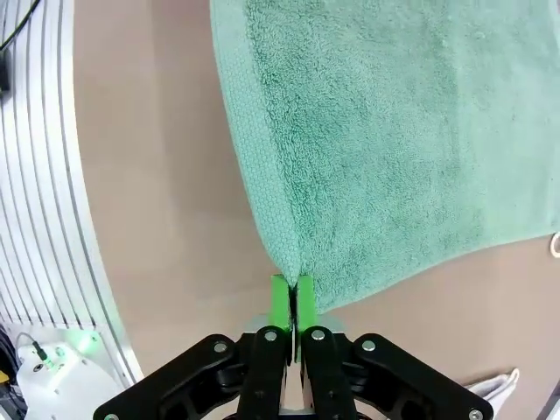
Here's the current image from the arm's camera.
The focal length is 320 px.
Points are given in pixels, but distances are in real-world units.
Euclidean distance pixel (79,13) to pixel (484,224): 37 cm
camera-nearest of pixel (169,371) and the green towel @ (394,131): Pixel (169,371)
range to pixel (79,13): 18 cm
